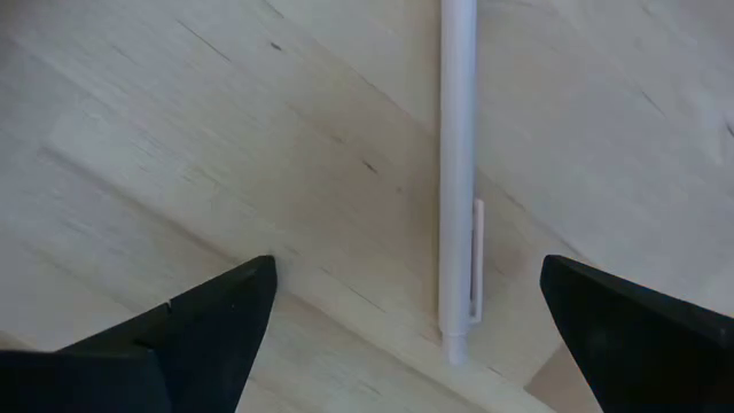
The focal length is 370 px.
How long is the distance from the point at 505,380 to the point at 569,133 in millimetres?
78

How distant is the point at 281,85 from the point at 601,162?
3.57 inches

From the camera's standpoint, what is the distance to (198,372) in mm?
69

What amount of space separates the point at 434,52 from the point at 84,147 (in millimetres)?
94

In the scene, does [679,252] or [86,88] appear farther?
[679,252]

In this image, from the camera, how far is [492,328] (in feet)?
0.374

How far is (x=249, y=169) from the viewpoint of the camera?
0.099 metres

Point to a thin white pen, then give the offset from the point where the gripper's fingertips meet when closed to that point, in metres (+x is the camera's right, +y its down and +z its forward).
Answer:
(458, 172), offset (0.014, -0.029, -0.009)

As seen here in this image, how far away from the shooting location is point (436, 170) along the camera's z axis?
4.02 inches

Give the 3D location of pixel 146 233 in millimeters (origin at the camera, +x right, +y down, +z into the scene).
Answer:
(-61, 6, 100)

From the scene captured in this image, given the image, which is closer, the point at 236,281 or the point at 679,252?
the point at 236,281

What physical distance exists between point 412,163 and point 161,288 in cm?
7.9

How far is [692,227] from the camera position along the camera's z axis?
111 mm

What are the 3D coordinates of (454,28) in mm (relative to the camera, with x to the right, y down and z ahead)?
(21, -46, 92)

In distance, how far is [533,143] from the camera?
0.102 meters

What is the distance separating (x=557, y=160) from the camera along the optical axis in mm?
104

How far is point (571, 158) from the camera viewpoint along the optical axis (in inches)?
4.09
